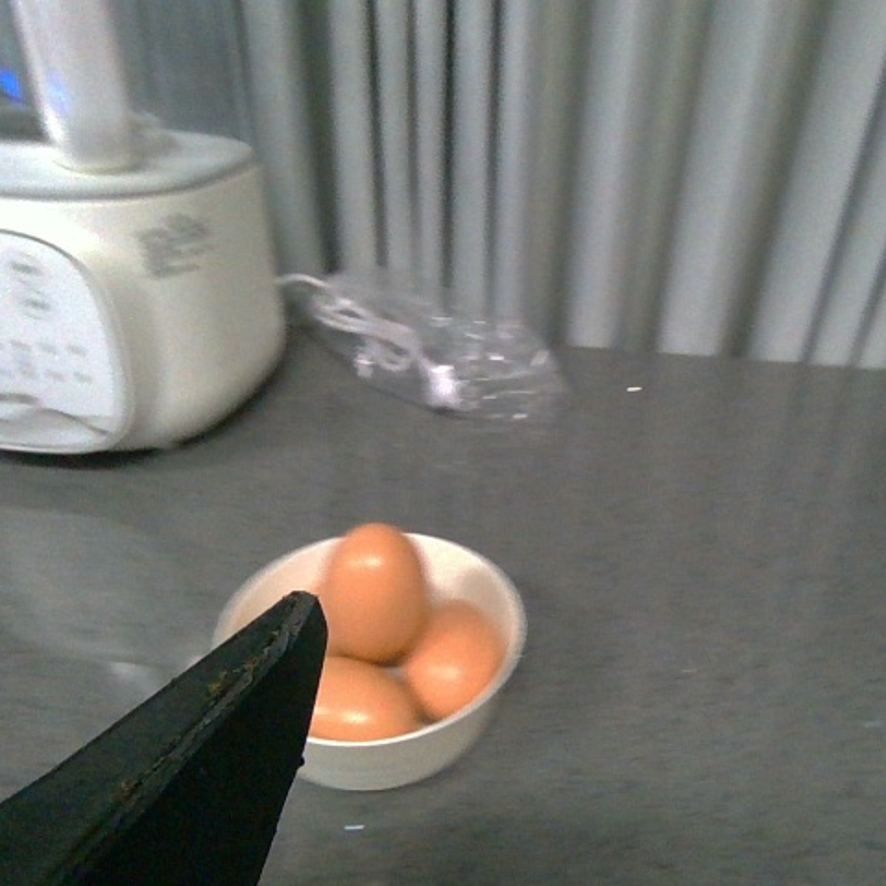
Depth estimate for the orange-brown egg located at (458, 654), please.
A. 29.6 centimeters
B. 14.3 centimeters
A
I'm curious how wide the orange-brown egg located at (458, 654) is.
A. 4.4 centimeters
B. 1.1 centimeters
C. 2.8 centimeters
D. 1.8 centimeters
A
